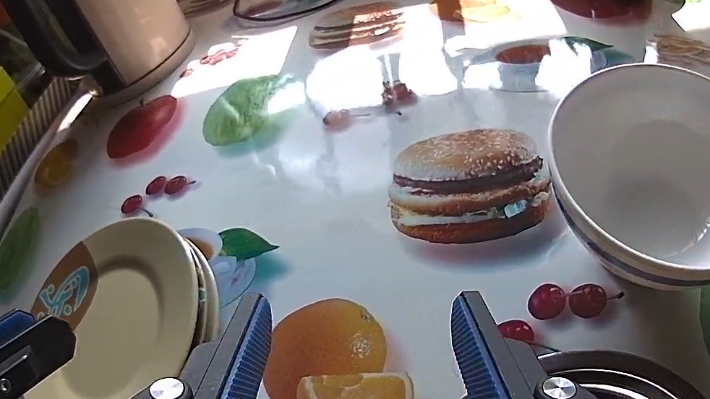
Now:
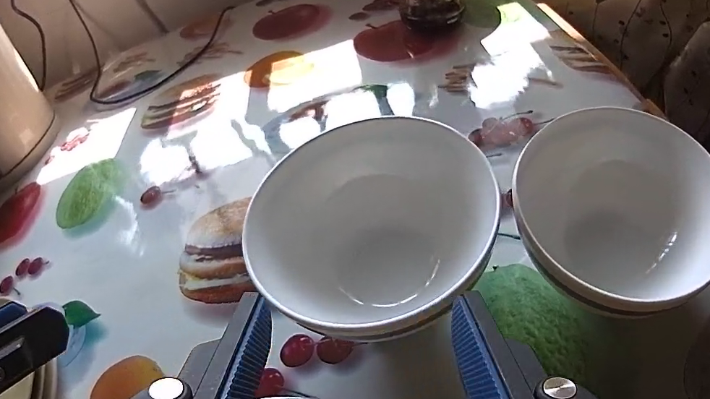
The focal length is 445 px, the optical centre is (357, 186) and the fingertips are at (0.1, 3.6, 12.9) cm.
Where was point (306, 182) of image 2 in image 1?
[587, 119]
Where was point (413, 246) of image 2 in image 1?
[675, 204]
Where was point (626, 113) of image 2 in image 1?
out of view
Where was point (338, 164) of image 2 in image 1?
[621, 106]
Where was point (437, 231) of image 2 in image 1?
[698, 192]
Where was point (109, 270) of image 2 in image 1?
[282, 196]
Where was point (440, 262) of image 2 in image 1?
out of view
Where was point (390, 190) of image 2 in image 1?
[667, 140]
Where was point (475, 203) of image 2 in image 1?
out of view
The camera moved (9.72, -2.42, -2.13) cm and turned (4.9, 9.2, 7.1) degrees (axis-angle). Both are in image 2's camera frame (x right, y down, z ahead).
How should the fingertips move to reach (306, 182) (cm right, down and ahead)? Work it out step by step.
Match in image 1: (587, 119)
Lens distortion: too large to triangulate
Depth by eye ≈ 21.6 cm
Right of the camera = (x − centre x) × depth / focal length = (306 − 357) × 21.6 / 445 = -2.5 cm
Down from the camera = (y − centre y) × depth / focal length = (182 − 186) × 21.6 / 445 = -0.2 cm
Offset = (right, down, depth) − fingertips = (-2.5, -0.2, 21.6) − (0.1, 3.6, 12.9) = (-2.6, -3.8, 8.7) cm
Would closing now pinch that exact spot? no
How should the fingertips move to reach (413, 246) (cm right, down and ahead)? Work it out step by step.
Match in image 1: (675, 204)
Lens distortion: too large to triangulate
Depth by eye ≈ 21.3 cm
Right of the camera = (x − centre x) × depth / focal length = (413 − 357) × 21.3 / 445 = 2.7 cm
Down from the camera = (y − centre y) × depth / focal length = (246 − 186) × 21.3 / 445 = 2.9 cm
Offset = (right, down, depth) − fingertips = (2.7, 2.9, 21.3) − (0.1, 3.6, 12.9) = (2.6, -0.7, 8.4) cm
Would closing now pinch that exact spot? no
